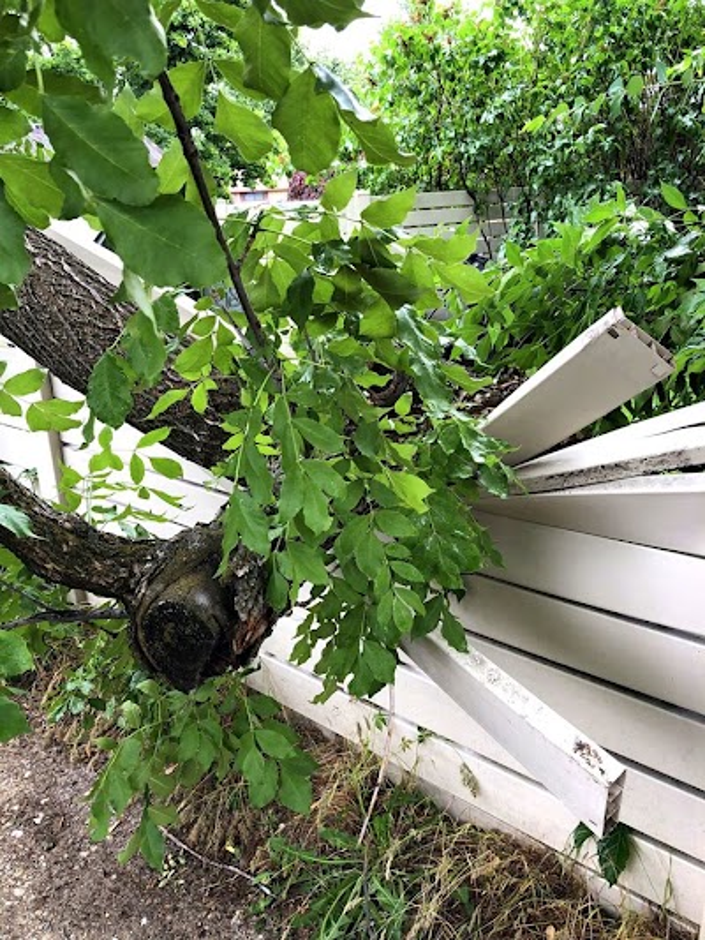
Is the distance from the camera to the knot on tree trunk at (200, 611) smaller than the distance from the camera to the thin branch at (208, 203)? No
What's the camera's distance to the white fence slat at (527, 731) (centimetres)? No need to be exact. 177 centimetres
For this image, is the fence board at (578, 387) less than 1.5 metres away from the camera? No
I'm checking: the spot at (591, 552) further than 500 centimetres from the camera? No
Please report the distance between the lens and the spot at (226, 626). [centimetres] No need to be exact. 190 centimetres
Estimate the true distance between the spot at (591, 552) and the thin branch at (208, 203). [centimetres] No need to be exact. 148 centimetres
